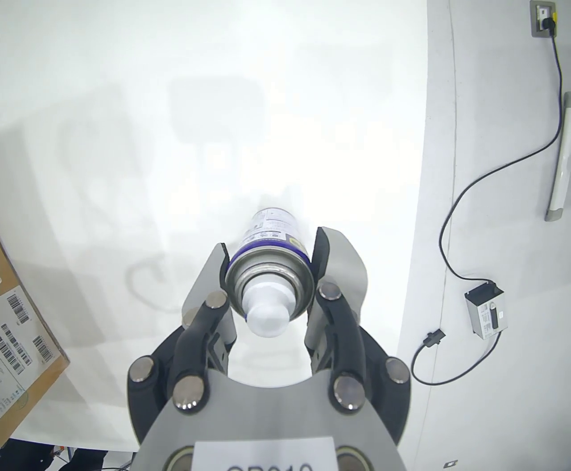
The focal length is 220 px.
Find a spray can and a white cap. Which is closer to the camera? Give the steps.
Spray can: pixel (272, 232), depth ≈ 10.8 cm
White cap: pixel (266, 307), depth ≈ 7.7 cm
Comparison: 7.7 < 10.8
Closer to the camera: white cap
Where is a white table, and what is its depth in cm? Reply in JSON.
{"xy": [223, 111], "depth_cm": 15.7}
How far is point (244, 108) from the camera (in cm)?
15.6
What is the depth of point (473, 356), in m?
1.026
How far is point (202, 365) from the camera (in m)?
0.064
